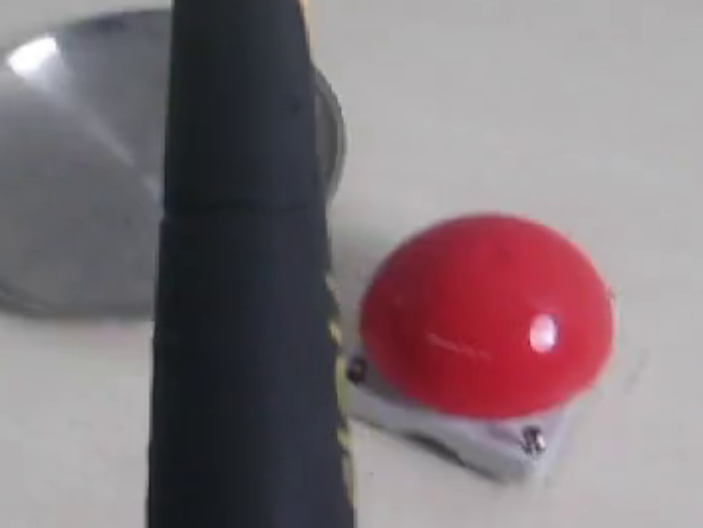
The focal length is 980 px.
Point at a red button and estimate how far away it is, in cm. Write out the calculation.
Position in the image: (485, 312)
Endpoints: (368, 286), (594, 384)
Size in pixels = √((594 − 368)² + (384 − 286)²) = 246 px
Real size ≈ 8.8 cm
Distance = focal length × real size ÷ size in pixels = 980 × 8.8 ÷ 246 = 35.1 cm
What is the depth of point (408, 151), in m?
0.48
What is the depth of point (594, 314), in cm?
35.2
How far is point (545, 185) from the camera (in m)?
0.46
